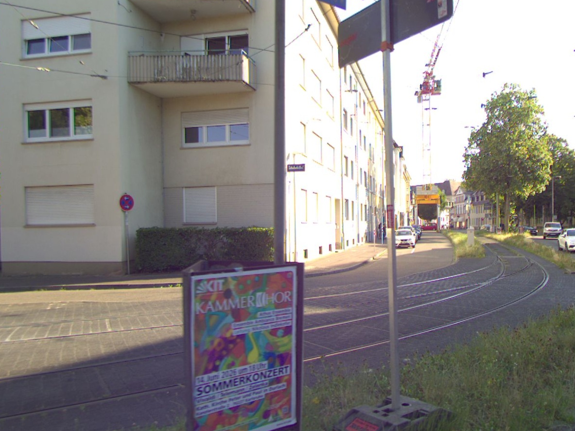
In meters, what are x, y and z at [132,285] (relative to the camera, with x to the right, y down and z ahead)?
(-4.90, 2.17, 15.71)

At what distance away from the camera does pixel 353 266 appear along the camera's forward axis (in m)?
20.8

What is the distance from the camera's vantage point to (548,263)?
19138mm

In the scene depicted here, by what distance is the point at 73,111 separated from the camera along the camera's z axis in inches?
729

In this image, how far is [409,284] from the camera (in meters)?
13.5

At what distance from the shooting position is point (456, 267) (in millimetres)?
17632

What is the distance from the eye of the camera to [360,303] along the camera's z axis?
1037 centimetres

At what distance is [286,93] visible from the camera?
2.67 m

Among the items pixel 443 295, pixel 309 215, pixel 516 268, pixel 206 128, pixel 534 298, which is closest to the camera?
pixel 534 298

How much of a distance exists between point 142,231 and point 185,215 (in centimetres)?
275

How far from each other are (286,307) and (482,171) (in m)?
47.9

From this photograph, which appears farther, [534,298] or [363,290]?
[363,290]

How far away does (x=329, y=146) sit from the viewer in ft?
92.9

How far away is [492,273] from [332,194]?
44.1 ft

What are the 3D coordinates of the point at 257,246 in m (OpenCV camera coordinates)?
(-1.10, 1.13, 18.47)

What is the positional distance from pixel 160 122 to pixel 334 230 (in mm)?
12351

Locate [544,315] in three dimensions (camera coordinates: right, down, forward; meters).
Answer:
(4.70, 1.75, 8.46)

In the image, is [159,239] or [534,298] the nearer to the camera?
[534,298]

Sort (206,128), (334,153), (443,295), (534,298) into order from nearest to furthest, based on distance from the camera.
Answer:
(534,298) < (443,295) < (206,128) < (334,153)

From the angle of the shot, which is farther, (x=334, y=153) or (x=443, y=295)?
(x=334, y=153)

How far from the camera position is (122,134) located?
1797 cm

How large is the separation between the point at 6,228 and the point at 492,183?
159 feet

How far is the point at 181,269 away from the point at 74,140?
5935mm
